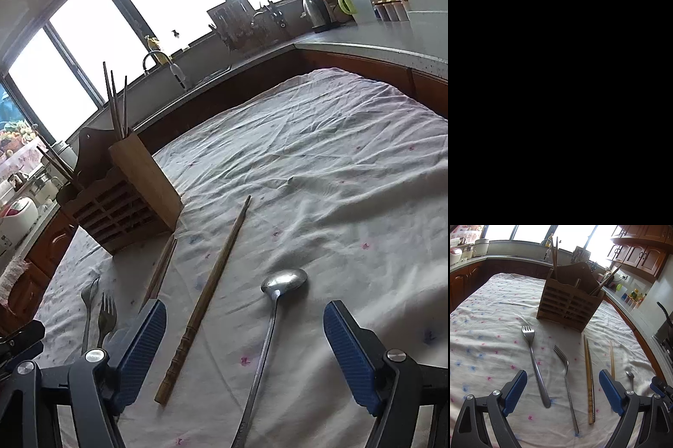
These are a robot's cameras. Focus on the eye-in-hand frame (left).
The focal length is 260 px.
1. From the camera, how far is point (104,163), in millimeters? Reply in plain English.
In this image, the depth of point (104,163) is roughly 326 millimeters.
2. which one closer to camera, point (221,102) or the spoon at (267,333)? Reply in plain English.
For point (221,102) versus the spoon at (267,333), closer to the camera is the spoon at (267,333).
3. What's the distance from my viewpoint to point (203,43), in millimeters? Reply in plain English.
Point (203,43) appears at a camera distance of 1453 millimeters.
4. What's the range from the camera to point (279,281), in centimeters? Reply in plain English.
Relative to the camera, point (279,281) sits at a depth of 18.1 centimeters.
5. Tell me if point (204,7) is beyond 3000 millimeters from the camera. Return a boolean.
False
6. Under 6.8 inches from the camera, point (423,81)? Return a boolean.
False
